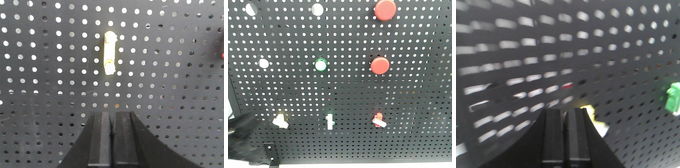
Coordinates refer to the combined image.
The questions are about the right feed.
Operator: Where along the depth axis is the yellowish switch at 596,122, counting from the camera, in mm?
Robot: About 195 millimetres.
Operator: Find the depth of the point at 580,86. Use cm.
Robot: About 17.1 centimetres.
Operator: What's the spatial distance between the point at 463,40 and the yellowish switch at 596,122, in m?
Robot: About 0.151 metres.
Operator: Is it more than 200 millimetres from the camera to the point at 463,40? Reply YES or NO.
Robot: NO.
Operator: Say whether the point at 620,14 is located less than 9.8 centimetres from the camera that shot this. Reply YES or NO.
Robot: NO.
